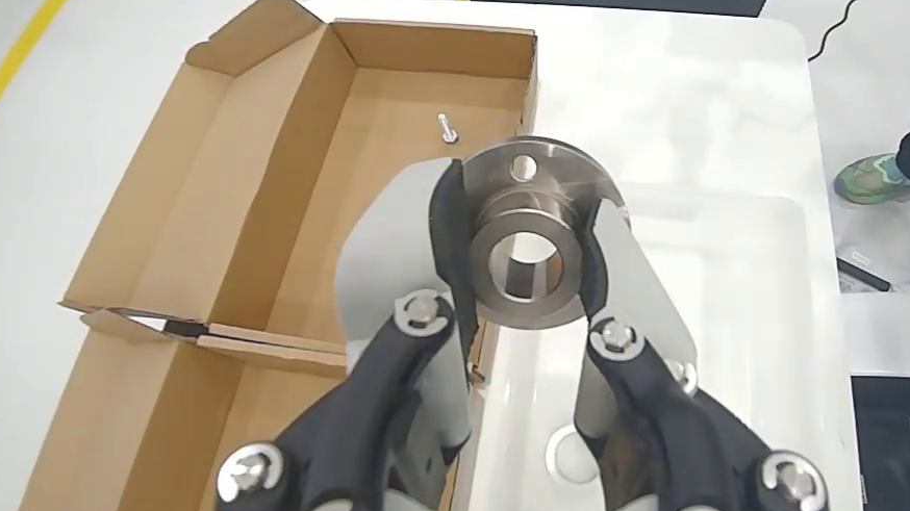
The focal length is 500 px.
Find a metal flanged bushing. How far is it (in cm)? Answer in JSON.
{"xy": [533, 194], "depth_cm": 13.0}
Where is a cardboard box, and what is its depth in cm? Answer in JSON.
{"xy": [283, 121], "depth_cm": 44.8}
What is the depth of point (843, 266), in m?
1.138
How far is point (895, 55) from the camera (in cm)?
139.0
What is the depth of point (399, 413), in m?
0.077
